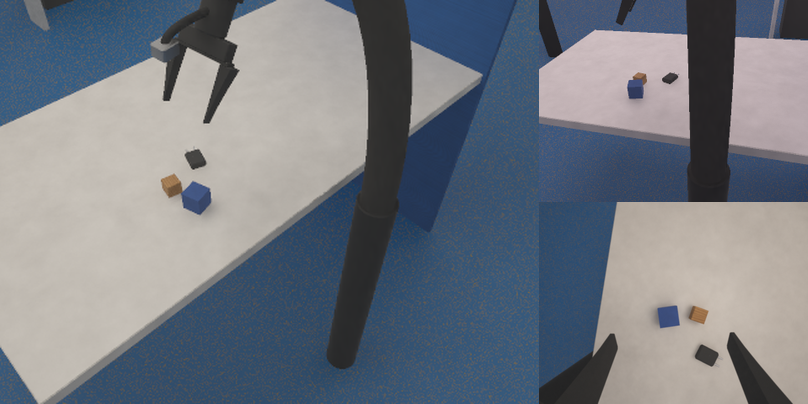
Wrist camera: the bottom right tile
How far is the charger seen at (x=707, y=355) from me, looking through this camera? Tell me briefly.
=> The depth is 0.365 meters.
What's the camera's distance to the cube seen at (x=668, y=316)? Tell me briefly.
=> The camera is 0.333 meters from the cube seen at (x=668, y=316).
What is the depth value of point (x=715, y=224)? Tell me briefly.
=> 0.382 meters or so.
